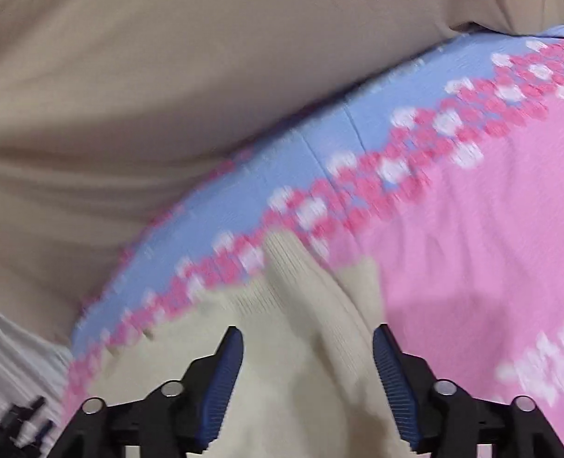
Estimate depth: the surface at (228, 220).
The z-distance from the camera to the surface at (228, 220) is 42.5 cm.
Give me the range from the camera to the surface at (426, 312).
The surface at (426, 312) has a depth from the camera of 18.1 cm.
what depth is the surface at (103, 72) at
The depth of the surface at (103, 72) is 28.3 cm.
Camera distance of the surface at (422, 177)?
The z-distance from the camera to the surface at (422, 177) is 25.3 cm.
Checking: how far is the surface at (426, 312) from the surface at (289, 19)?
The 3D distance between the surface at (426, 312) and the surface at (289, 19) comes to 36.1 cm.
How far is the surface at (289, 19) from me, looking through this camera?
The camera sees the surface at (289, 19) at a depth of 29.2 cm.
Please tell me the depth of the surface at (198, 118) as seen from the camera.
The estimated depth of the surface at (198, 118) from the camera is 42.3 cm.
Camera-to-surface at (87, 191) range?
Relative to the camera, the surface at (87, 191) sits at a depth of 50.8 cm.
